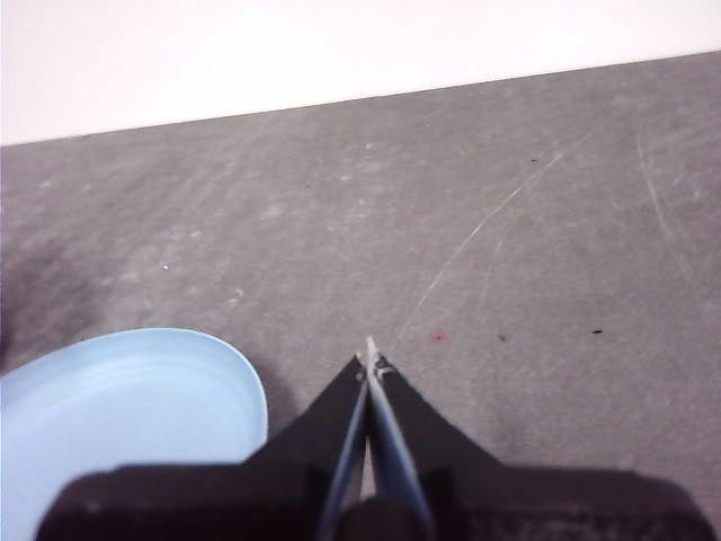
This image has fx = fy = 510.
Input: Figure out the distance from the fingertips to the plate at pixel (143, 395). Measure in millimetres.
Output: approx 223 mm
